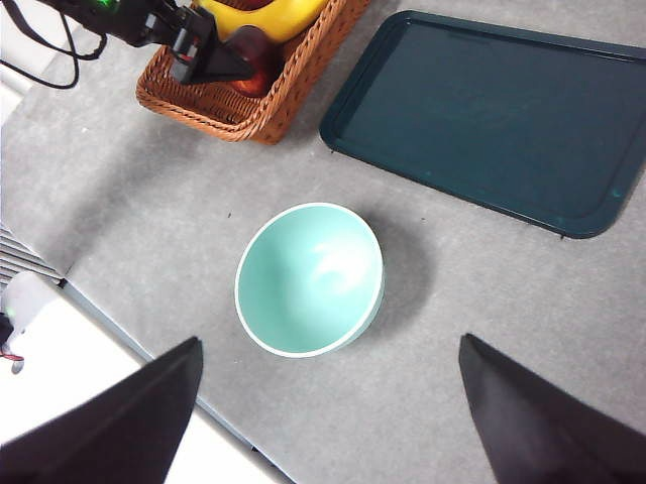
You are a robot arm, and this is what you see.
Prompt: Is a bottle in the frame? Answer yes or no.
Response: no

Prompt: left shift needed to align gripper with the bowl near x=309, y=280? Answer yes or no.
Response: yes

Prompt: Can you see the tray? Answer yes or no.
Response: yes

